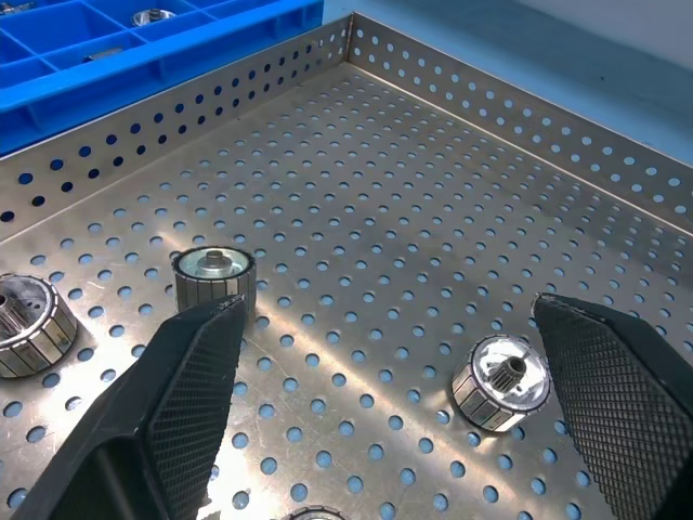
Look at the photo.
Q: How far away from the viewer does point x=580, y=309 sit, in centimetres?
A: ~9 centimetres.
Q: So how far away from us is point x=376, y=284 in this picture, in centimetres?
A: ~24 centimetres.
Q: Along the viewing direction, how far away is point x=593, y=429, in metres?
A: ~0.08 metres.
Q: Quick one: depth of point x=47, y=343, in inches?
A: ~7 inches.
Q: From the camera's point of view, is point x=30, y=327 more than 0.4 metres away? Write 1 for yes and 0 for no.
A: 0
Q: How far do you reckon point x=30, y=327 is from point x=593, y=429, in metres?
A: ~0.19 metres.
